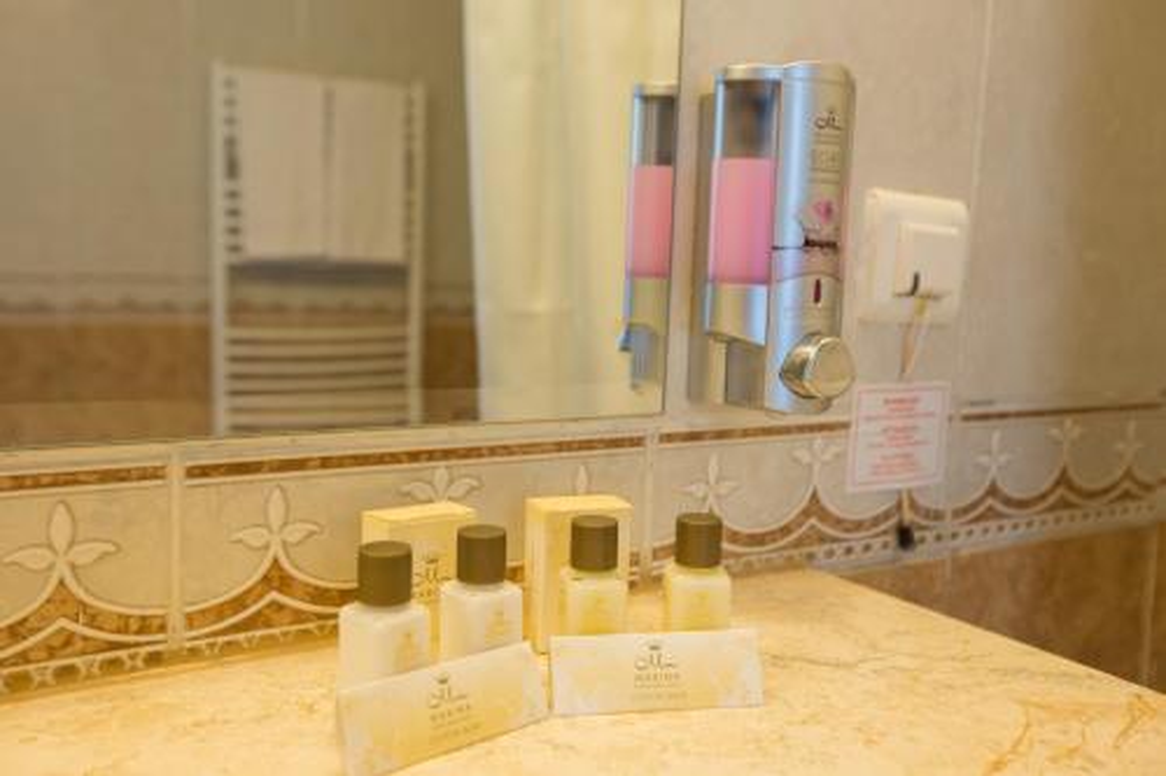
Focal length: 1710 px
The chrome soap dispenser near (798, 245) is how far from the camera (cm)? About 87.7 cm.
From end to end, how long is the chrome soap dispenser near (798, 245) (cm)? About 17.8 cm.
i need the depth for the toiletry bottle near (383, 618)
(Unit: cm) About 71.3 cm.
